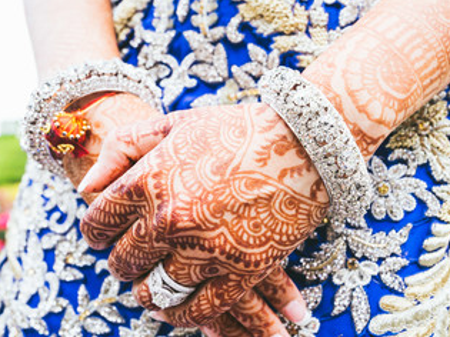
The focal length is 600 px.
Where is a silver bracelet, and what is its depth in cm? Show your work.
Position in the image: (322, 142)
Endpoints: (277, 67), (363, 223)
Apparent size = √((363 - 277)² + (223 - 67)²) = 178 px
Actual size ≈ 7.5 cm
Distance = focal length · actual size / apparent size = 600 · 7.5 / 178 = 25.3 cm
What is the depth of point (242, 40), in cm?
27.8
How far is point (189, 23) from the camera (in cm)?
28.2
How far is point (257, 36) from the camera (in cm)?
27.7
